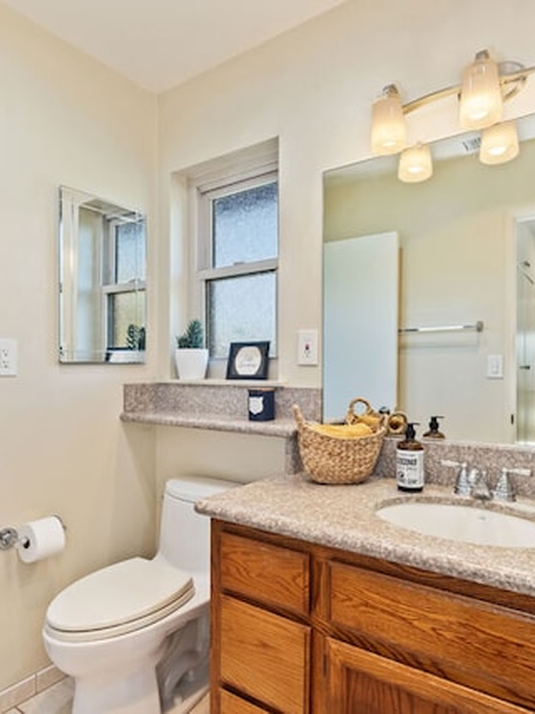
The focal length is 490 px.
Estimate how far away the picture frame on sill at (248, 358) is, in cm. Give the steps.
Endpoints: (227, 360), (269, 360)
Real size ≈ 17.1 cm
Size in pixels = 269 - 227 = 42 px
Distance from the camera = focal length * real size / size in pixels = 490 * 17.1 / 42 = 199.5 cm
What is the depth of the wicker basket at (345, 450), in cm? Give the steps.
Endpoints: (296, 431), (387, 431)
Real size ≈ 26.1 cm
Size in pixels = 387 - 296 = 91 px
Distance from the camera = focal length * real size / size in pixels = 490 * 26.1 / 91 = 140.5 cm
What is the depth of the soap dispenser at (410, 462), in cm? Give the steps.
Endpoints: (410, 422), (410, 493)
Real size ≈ 19.6 cm
Size in pixels = 493 - 422 = 71 px
Distance from the camera = focal length * real size / size in pixels = 490 * 19.6 / 71 = 135.3 cm
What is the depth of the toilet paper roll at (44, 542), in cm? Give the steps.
Endpoints: (15, 547), (65, 531)
Real size ≈ 18.1 cm
Size in pixels = sqrt((65 - 15)^2 + (547 - 531)^2) = 52 px
Distance from the camera = focal length * real size / size in pixels = 490 * 18.1 / 52 = 170.6 cm
